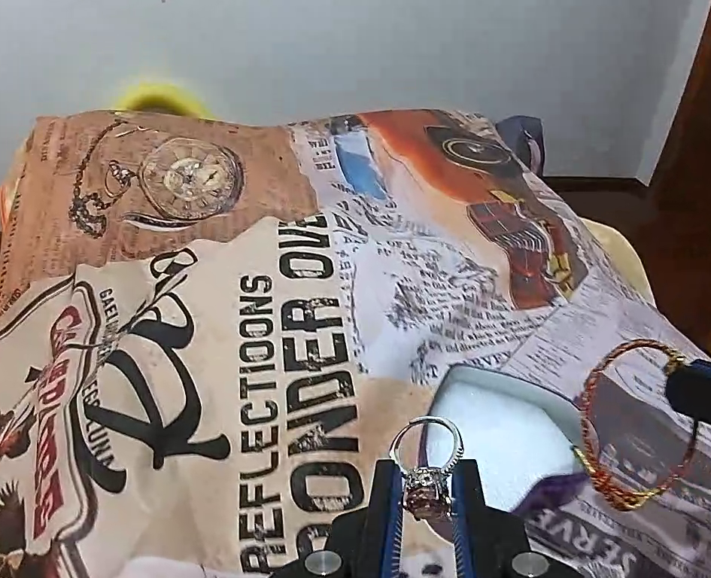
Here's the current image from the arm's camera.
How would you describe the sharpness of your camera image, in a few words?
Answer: Somewhat soft and grainy
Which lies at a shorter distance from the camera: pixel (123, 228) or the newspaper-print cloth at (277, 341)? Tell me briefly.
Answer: the newspaper-print cloth at (277, 341)
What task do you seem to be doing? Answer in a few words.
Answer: Handling jewelry, perhaps putting a ring in a box
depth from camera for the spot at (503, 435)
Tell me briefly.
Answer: Maybe 9.1 inches.
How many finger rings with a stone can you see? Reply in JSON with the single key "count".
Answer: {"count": 1}
